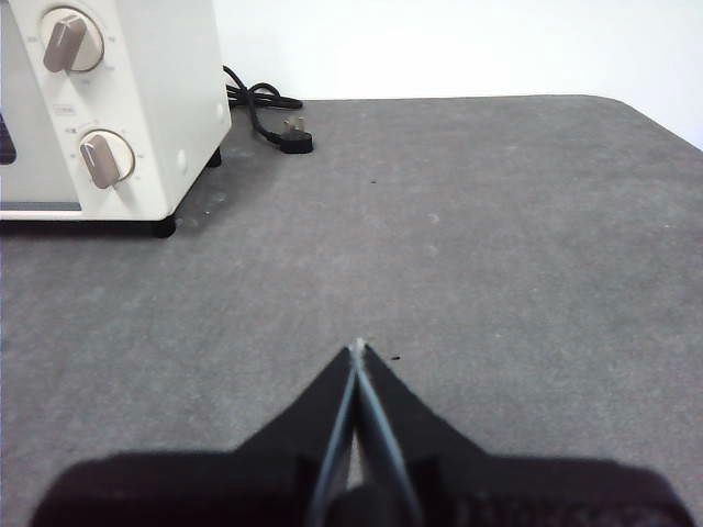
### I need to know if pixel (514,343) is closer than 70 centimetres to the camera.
yes

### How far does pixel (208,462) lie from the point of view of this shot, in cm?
5.6 centimetres

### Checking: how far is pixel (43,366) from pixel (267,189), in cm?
24.9 centimetres

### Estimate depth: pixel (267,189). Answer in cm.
47.7 centimetres

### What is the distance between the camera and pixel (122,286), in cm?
34.8 centimetres

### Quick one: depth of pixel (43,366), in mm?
285 millimetres

